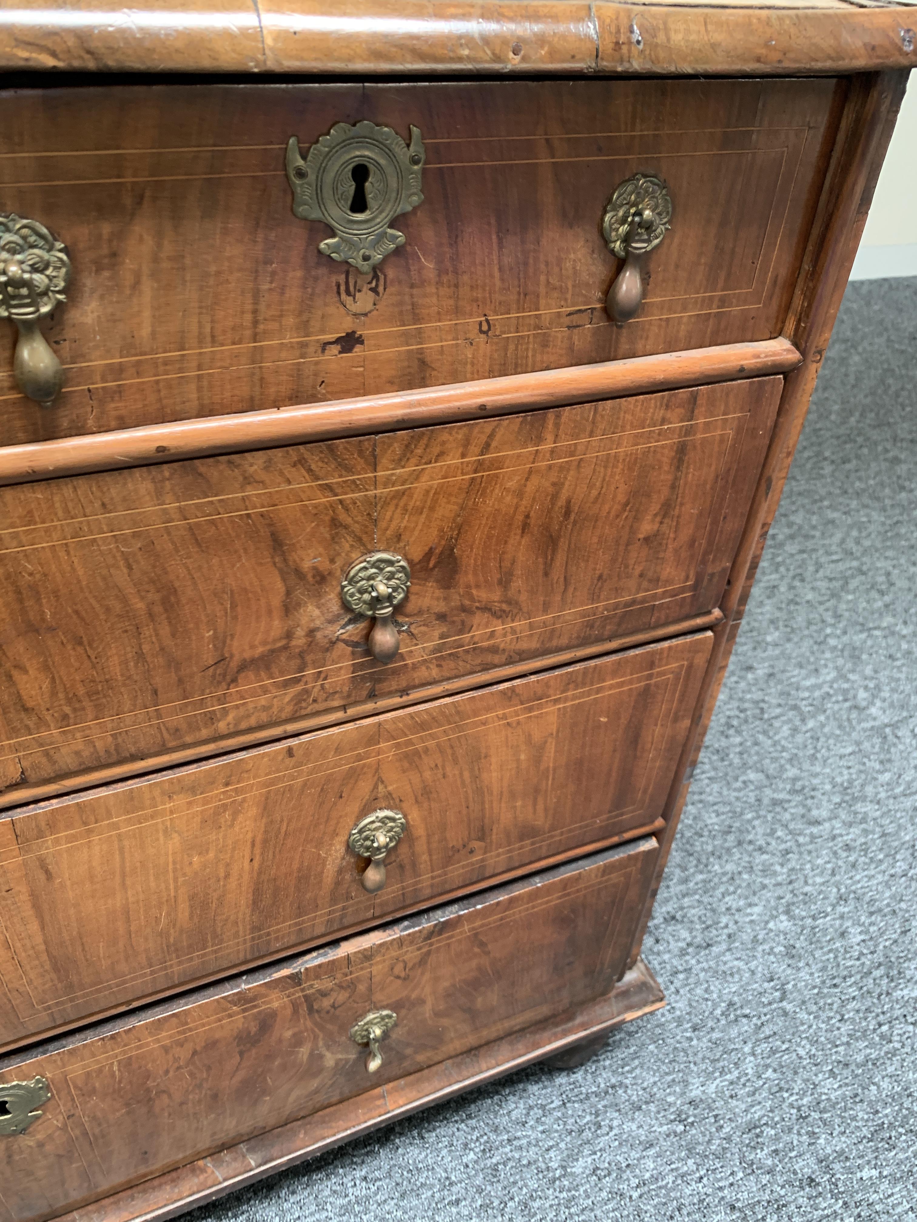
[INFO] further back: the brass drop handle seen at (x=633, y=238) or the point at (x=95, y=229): The brass drop handle seen at (x=633, y=238).
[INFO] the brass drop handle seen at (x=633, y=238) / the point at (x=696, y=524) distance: 18.8 cm.
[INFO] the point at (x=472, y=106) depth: 58.7 cm.
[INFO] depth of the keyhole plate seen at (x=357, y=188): 58.6 cm.
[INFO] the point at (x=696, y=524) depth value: 77.8 cm.
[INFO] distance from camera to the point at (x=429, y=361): 64.9 cm.
